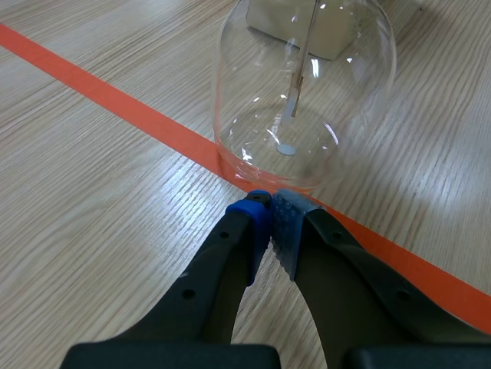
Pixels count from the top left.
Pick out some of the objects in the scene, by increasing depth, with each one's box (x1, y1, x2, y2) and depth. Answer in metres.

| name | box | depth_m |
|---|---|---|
| clear glass cup | [213, 0, 396, 191] | 0.250 |
| beige block | [246, 0, 356, 60] | 0.257 |

